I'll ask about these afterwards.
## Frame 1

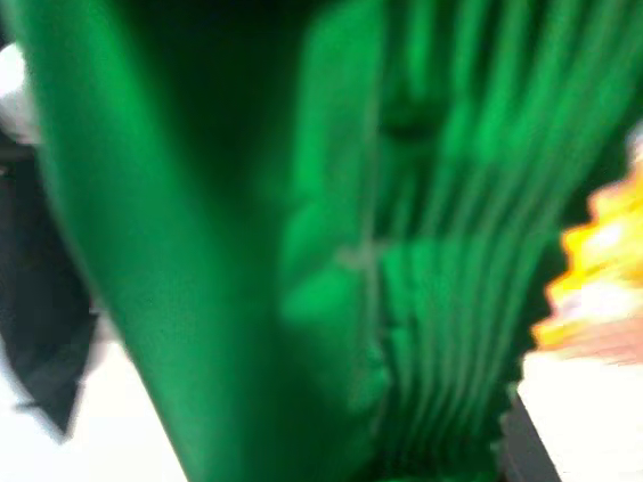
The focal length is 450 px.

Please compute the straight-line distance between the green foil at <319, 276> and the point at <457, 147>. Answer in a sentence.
The actual distance between the green foil at <319, 276> and the point at <457, 147> is close to 1.2 inches.

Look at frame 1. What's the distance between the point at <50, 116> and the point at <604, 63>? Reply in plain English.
Straight-line distance, the point at <50, 116> to the point at <604, 63>: 3.5 inches.

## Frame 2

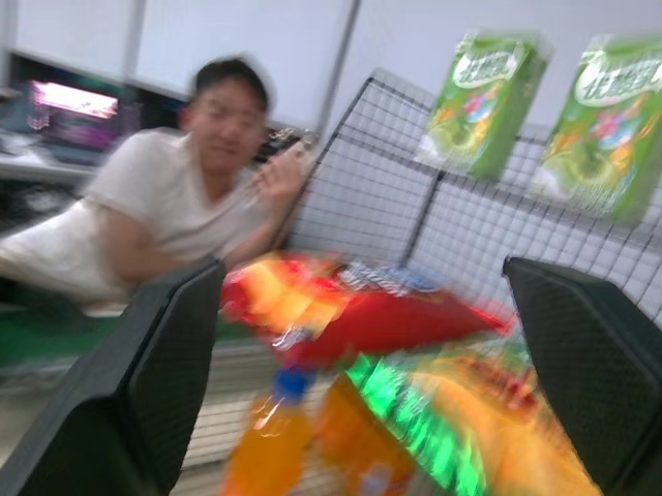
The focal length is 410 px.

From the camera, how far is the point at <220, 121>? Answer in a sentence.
From where the picture was taken, the point at <220, 121> is about 33.1 inches away.

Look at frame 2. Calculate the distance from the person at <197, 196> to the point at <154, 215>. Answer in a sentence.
A string stretched from the person at <197, 196> to the point at <154, 215> would measure 3.8 inches.

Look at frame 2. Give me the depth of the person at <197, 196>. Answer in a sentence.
From where the picture was taken, the person at <197, 196> is about 34.7 inches away.

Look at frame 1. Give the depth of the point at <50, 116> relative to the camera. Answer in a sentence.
The depth of the point at <50, 116> is 2.7 inches.

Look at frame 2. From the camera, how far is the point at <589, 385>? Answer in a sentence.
From the lens, the point at <589, 385> is about 2.8 inches away.

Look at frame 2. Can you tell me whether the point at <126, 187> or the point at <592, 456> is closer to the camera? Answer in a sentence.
Out of the point at <126, 187> and the point at <592, 456>, closest to the camera is the point at <592, 456>.

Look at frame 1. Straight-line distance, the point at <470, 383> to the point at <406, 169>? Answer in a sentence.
The 3D distance between the point at <470, 383> and the point at <406, 169> comes to 1.4 inches.

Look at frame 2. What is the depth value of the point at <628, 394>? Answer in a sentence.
Relative to the camera, the point at <628, 394> sits at a depth of 2.5 inches.

